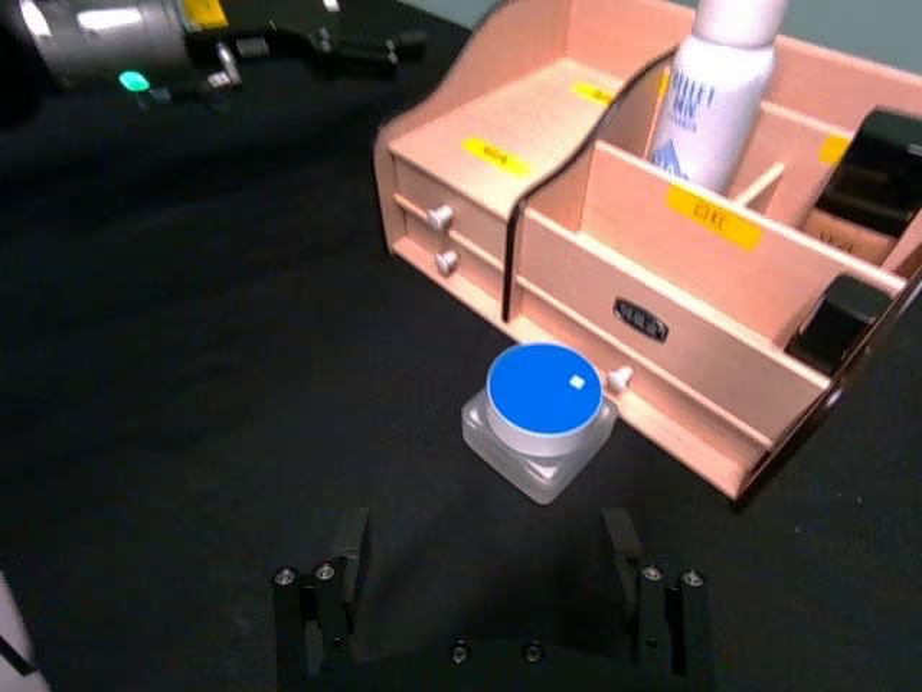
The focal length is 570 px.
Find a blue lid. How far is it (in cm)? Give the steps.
Location: (542, 385)
Edges: (487, 389), (601, 389)
Size in pixels = 601 - 487 = 114 px
Physical size ~ 5.2 cm
Depth = focal length * physical size / size in pixels = 570 * 5.2 / 114 = 26.0 cm
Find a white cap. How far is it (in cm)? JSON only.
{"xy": [725, 22], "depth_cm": 23.4}
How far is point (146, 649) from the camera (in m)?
0.25
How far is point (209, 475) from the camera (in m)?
0.30
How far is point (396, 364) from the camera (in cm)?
34.3
